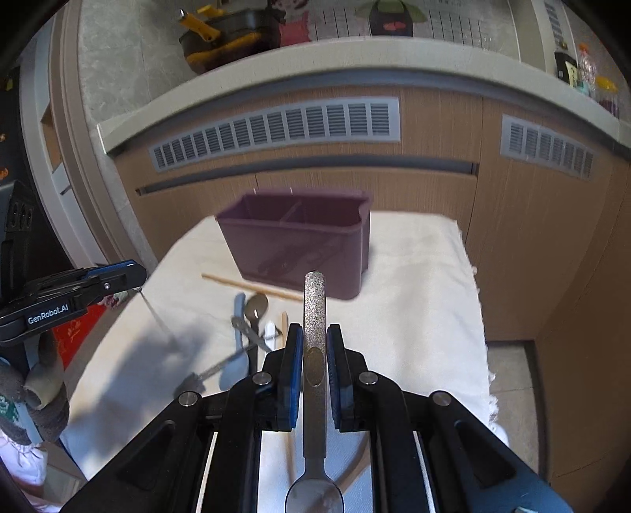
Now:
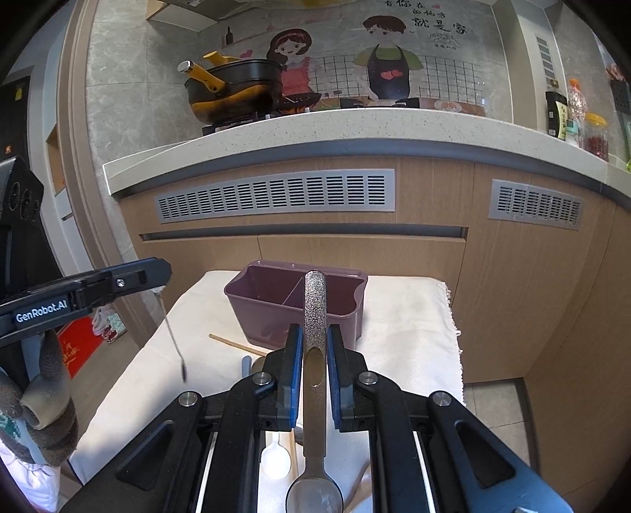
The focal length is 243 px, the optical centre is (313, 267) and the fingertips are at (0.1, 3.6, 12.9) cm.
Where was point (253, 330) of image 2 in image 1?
[249, 266]
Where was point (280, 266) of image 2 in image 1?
[277, 193]
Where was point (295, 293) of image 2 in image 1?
[294, 212]
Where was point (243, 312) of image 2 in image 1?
[238, 248]
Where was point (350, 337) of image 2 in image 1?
[355, 267]
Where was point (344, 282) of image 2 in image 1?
[348, 203]
